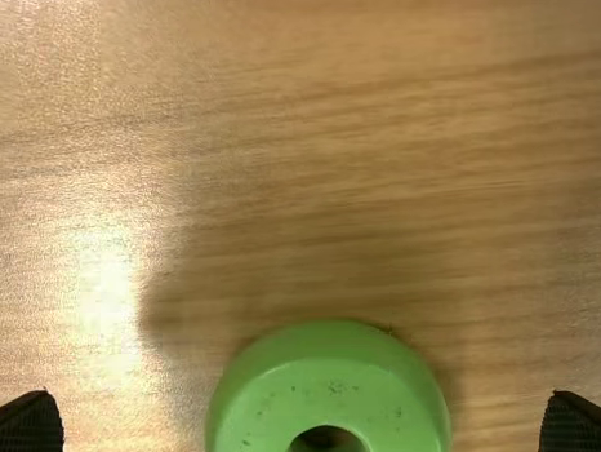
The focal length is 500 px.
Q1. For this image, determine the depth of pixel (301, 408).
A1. 99 millimeters

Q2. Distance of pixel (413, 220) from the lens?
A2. 111 millimeters

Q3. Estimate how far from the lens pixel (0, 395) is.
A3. 125 millimeters

